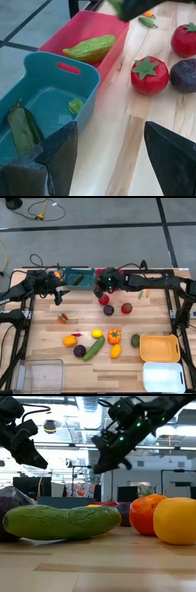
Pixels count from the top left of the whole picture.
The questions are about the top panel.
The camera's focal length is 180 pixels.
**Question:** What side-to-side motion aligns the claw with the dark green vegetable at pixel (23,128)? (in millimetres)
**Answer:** left 117

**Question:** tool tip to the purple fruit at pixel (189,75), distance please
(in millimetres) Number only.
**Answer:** 250

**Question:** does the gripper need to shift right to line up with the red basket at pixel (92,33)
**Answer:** nope

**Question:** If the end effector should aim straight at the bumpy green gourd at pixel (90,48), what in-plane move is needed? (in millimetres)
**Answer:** left 21; up 30

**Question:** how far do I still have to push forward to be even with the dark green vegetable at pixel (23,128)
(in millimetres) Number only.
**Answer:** 136

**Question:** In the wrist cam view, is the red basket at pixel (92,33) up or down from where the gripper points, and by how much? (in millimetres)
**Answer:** up 61

